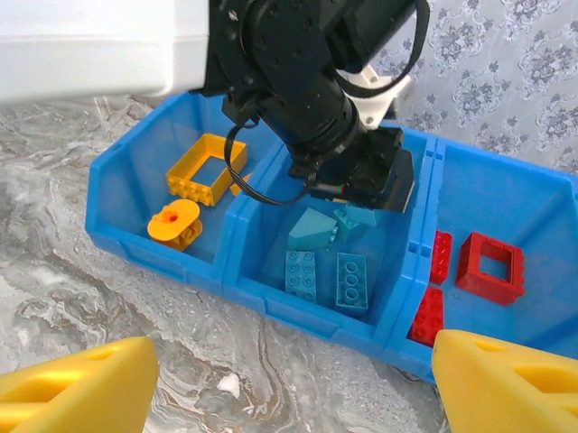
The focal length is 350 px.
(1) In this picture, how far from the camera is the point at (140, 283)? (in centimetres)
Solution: roughly 37.4 cm
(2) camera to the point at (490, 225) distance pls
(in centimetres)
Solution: roughly 43.1 cm
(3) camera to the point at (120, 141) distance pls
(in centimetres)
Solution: roughly 34.8 cm
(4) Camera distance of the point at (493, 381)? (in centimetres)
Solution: roughly 6.7 cm
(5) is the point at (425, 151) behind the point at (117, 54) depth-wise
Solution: yes
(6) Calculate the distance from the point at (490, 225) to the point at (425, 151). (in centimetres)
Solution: roughly 14.0 cm
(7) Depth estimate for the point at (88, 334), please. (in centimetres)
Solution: roughly 33.5 cm
